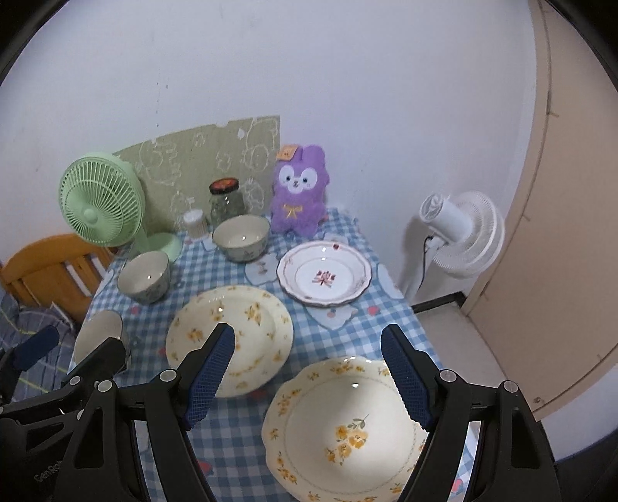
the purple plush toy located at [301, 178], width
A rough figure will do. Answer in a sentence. My estimate is 121 mm.
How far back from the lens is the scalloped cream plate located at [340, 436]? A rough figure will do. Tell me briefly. Close to 240 mm.
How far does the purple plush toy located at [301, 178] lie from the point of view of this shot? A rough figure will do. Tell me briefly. 519 mm.
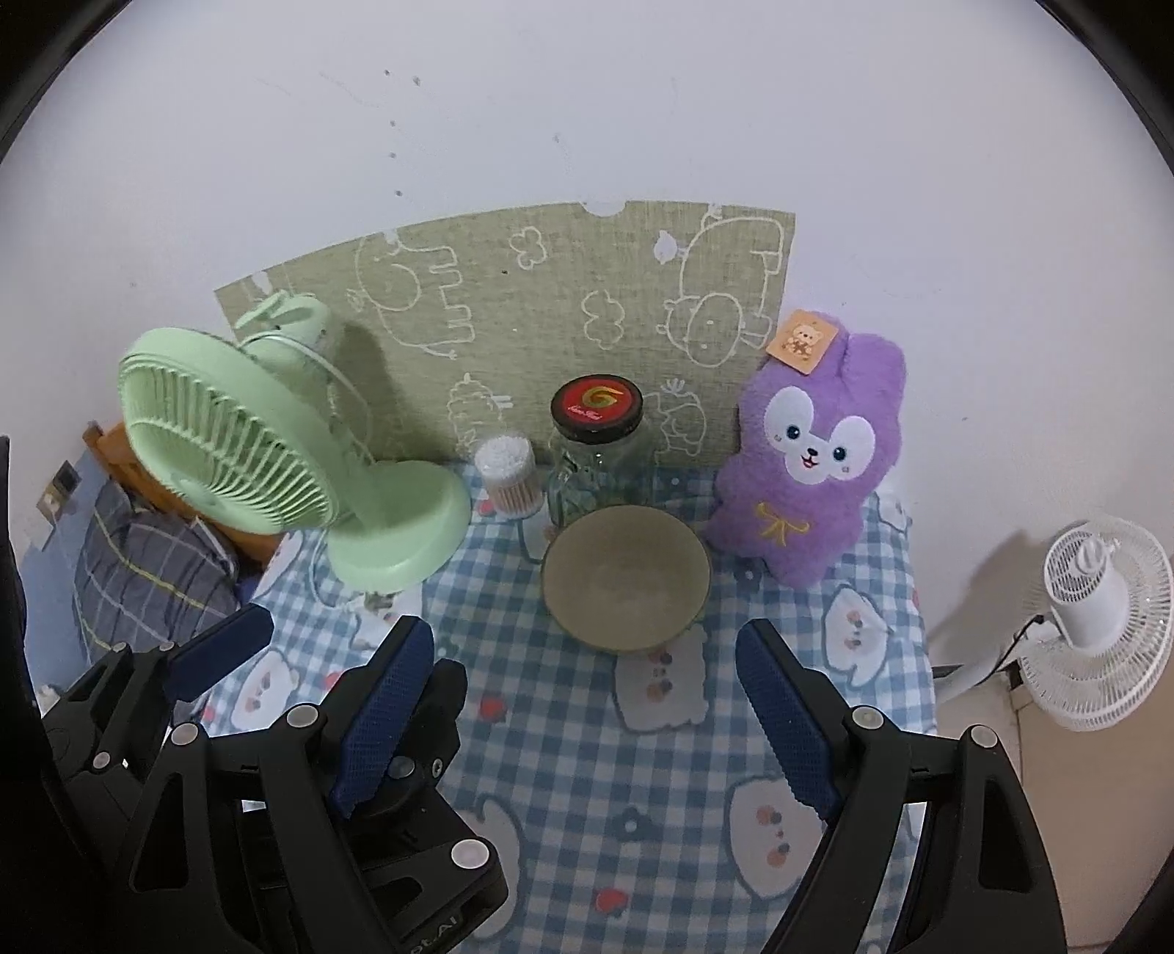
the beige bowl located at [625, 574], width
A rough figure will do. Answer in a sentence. My estimate is 125 mm.
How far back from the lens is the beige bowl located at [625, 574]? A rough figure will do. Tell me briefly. Close to 368 mm.
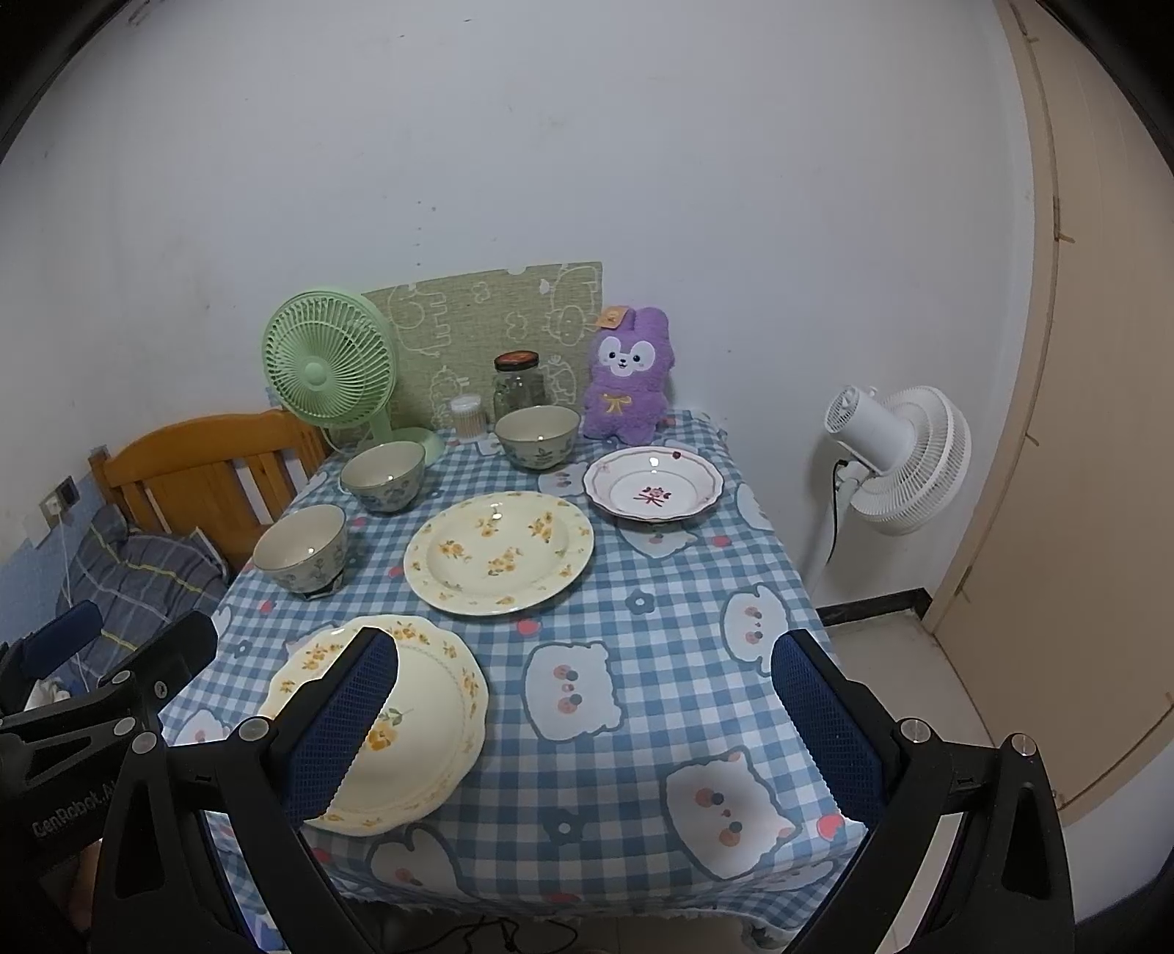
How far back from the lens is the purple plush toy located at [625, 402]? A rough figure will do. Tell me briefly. Close to 678 mm.
